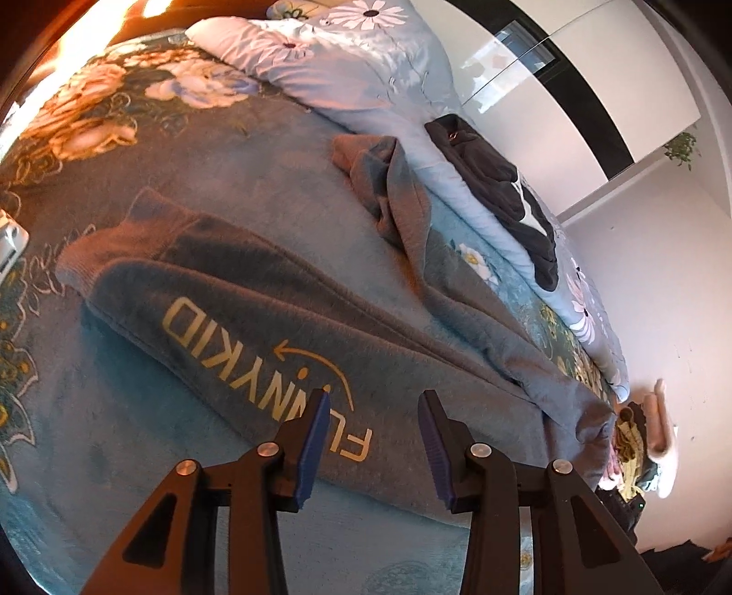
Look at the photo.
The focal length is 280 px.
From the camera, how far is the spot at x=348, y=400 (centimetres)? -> About 19.3 centimetres
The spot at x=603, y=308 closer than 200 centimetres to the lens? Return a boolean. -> True
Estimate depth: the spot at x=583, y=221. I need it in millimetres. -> About 2471 millimetres
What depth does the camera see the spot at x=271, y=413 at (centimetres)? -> About 15.7 centimetres
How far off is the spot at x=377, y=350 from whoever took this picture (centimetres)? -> About 20.8 centimetres
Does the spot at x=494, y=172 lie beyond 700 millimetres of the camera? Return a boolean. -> False
